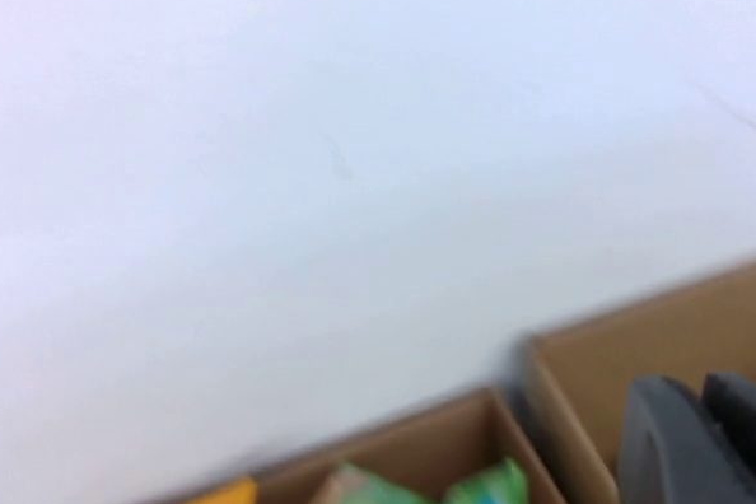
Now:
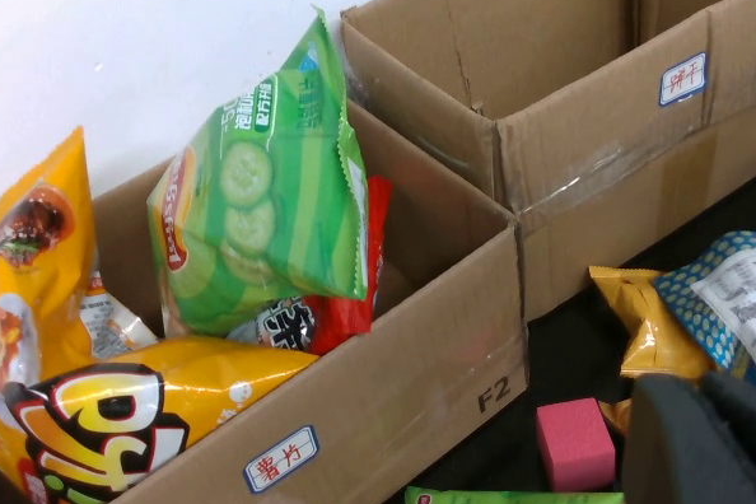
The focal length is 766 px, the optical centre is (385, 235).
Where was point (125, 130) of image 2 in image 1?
[292, 414]
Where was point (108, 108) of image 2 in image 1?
[282, 397]
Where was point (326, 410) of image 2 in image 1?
out of view
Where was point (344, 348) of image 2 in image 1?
out of view
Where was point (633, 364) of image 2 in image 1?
out of view
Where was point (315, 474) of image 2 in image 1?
out of view
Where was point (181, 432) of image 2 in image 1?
out of view
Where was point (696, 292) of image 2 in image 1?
out of view
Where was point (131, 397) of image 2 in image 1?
out of view
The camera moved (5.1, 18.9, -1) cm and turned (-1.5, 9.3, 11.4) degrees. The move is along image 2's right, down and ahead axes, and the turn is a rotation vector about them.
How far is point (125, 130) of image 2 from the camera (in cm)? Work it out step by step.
Match in image 1: (292, 414)
Lens distortion: small
Without the rotation = (292, 414) rotated by (1.5, -9.3, -11.4) degrees = (201, 426)
Shift in y = 426 - 130 = 296 px
Pixels from centre = 426 - 235 = 191 px
Depth = (focal length * move down - pixels from centre * move ahead) / shift = (766 * 18.9 - 191 * (-1)) / 296 = (14477.4 - (-191)) / 296 = 14668.4 / 296 = 49.6 cm
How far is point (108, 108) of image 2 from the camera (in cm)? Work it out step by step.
Match in image 1: (282, 397)
Lens distortion: small
Without the rotation = (282, 397) rotated by (1.5, -9.3, -11.4) degrees = (187, 411)
Shift in y = 411 - 108 = 303 px
Pixels from centre = 411 - 235 = 176 px
Depth = (focal length * move down - pixels from centre * move ahead) / shift = (766 * 18.9 - 176 * (-1)) / 303 = (14477.4 - (-176)) / 303 = 14653.4 / 303 = 48.4 cm
